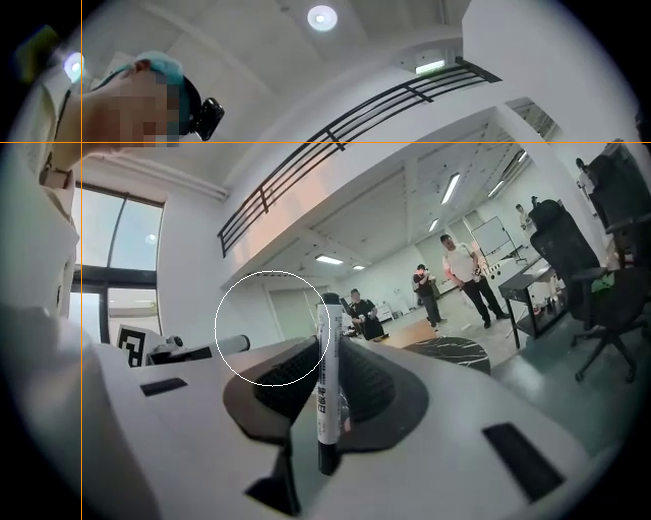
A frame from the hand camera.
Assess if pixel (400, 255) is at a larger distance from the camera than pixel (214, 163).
yes
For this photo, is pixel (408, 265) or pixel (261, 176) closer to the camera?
pixel (261, 176)
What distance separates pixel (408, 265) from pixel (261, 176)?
~20.0 feet
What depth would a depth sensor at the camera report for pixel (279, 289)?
~14.1 feet
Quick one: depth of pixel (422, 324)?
~6.9 feet
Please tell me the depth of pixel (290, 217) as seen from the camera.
~6.7 feet
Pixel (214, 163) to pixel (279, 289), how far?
~12.7 feet
